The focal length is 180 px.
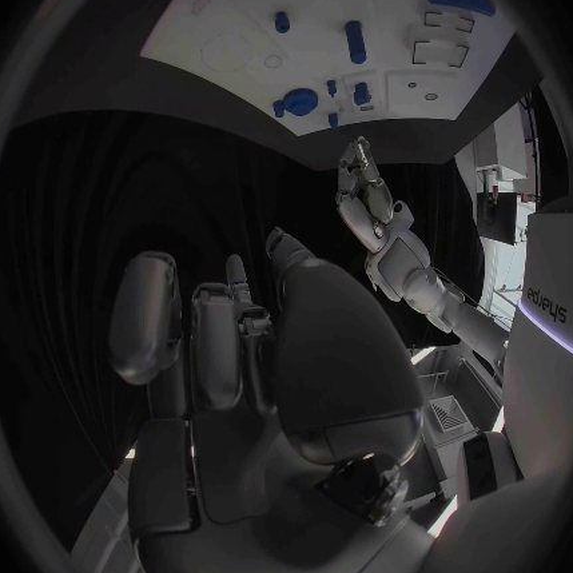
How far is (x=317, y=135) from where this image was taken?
425 millimetres

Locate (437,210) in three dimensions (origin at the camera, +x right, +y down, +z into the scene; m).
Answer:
(1.095, -0.437, 0.984)

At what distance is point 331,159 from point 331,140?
0.21 meters

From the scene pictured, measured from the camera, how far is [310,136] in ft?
1.42

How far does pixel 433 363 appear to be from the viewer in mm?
2193

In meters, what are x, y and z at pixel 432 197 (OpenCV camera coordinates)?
(1.043, -0.508, 0.973)

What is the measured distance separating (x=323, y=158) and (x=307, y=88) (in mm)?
453

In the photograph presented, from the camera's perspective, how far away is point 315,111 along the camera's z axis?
294mm

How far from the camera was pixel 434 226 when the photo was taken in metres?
1.02

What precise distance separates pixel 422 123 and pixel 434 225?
1.07 m

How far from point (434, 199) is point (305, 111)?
1.28 meters

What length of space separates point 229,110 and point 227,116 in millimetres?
27

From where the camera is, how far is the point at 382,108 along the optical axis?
25.4 centimetres

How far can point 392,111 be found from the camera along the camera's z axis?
0.844 ft

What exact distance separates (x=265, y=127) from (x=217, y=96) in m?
0.17

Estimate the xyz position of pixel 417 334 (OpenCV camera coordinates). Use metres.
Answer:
(1.036, 0.306, 1.183)

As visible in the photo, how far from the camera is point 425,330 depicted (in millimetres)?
1168

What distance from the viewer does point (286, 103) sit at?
0.808 ft
